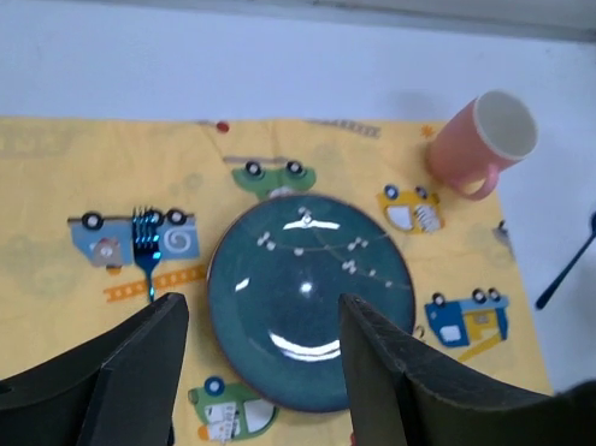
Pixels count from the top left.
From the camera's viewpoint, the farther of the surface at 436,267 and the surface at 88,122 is the surface at 436,267.
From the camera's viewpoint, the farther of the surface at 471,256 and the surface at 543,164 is the surface at 543,164.
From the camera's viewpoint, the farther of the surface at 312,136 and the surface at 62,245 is the surface at 312,136.
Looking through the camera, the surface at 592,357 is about 57.1 cm away.
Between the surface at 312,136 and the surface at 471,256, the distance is 23.1 cm.
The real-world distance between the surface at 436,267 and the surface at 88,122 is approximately 39.7 cm.
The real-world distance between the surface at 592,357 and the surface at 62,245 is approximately 60.6 cm.
